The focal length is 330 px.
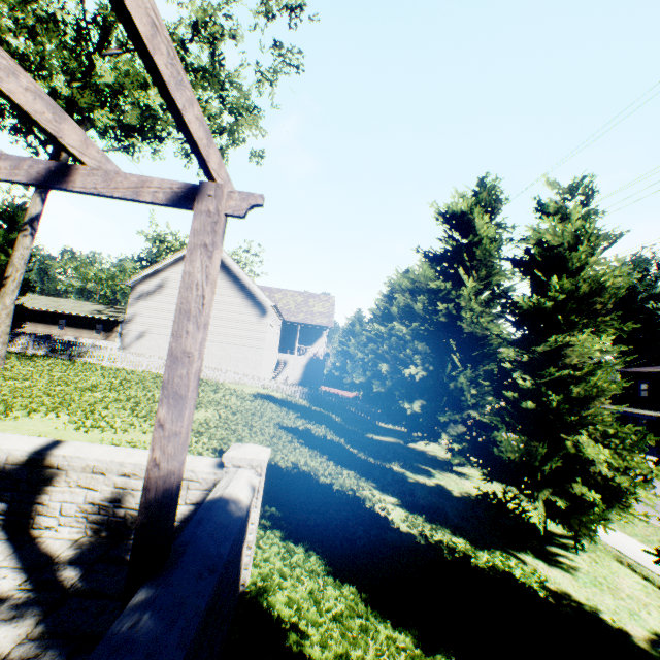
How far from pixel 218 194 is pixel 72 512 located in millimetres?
3562

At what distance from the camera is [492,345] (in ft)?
42.6

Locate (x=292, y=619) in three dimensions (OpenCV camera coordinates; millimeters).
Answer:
(-400, 3071, 3504)

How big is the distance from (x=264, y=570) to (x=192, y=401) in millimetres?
3506

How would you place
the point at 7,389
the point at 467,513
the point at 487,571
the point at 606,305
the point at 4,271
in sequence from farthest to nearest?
the point at 4,271 > the point at 7,389 > the point at 467,513 > the point at 606,305 > the point at 487,571

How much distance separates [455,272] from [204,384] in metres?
14.8

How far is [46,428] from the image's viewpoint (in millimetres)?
7418

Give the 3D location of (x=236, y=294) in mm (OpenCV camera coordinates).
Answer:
(-6982, -2662, 24688)

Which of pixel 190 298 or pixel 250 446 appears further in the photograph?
pixel 250 446

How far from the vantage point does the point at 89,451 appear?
3455 mm

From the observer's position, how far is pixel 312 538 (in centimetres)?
554

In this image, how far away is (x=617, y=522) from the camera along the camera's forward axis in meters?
6.91

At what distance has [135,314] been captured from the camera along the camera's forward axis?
24094 mm

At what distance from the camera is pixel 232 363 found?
24.2m

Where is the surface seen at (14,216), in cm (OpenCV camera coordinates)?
(-2567, -929, 2689)

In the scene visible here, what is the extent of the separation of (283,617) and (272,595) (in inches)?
10.6

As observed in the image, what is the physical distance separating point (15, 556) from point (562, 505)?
334 inches

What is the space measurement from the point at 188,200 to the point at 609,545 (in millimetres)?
11520

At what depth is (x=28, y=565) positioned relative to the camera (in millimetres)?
2814

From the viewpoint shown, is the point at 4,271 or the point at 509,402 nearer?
the point at 509,402

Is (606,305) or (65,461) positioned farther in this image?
(606,305)

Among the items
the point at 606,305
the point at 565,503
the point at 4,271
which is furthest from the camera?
the point at 4,271

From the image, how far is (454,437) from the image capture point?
11.8 m
